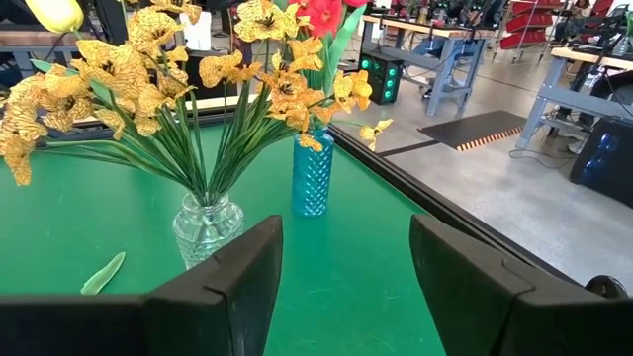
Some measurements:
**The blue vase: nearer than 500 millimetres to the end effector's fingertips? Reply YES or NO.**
YES.

